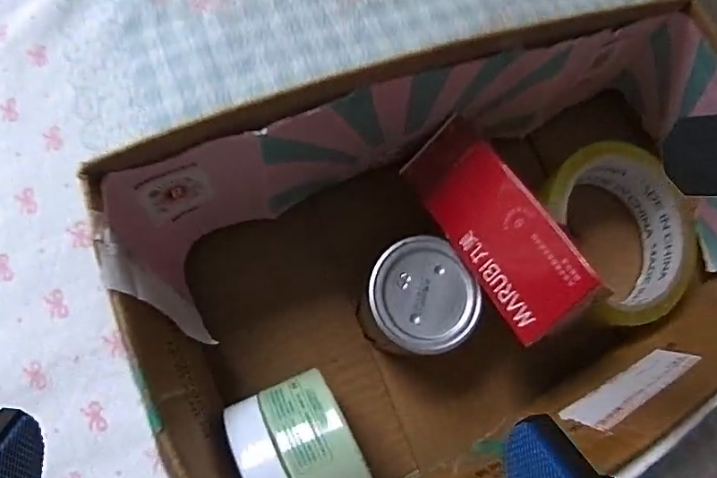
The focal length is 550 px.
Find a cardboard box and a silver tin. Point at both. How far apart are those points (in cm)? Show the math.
Cardboard box: at (249, 223), depth ~ 27.6 cm
Silver tin: at (422, 299), depth ~ 23.5 cm
Offset in the image plane ~ 8.5 cm
Depth offset = 27.6 - 23.5 = 4.1 cm
Distance = sqrt(offset in the image plane**2 + depth offset**2) = sqrt(8.5**2 + 4.1**2) = 9.4 cm
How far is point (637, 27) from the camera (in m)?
0.22
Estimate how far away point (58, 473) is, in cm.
25.3
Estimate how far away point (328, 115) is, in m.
0.21
